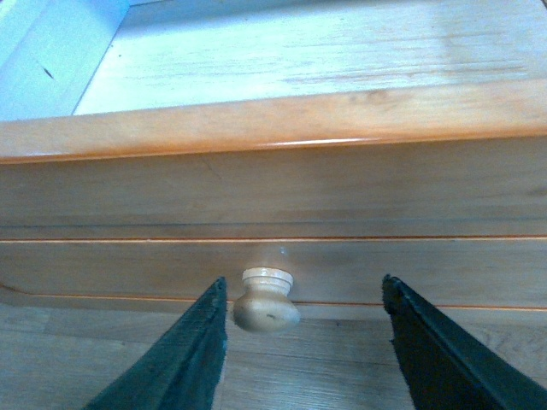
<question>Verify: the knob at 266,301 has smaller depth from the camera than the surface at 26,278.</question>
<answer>yes</answer>
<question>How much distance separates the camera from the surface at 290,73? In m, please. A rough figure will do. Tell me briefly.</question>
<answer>Seen from the camera, the surface at 290,73 lies at a depth of 0.23 m.</answer>
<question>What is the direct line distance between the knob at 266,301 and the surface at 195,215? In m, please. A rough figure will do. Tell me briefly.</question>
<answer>Straight-line distance, the knob at 266,301 to the surface at 195,215: 0.04 m.</answer>
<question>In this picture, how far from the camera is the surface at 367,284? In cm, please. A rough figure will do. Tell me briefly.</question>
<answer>The surface at 367,284 has a depth from the camera of 12 cm.</answer>
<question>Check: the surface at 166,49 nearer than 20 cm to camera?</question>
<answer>no</answer>
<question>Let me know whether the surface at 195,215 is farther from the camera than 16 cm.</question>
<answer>no</answer>
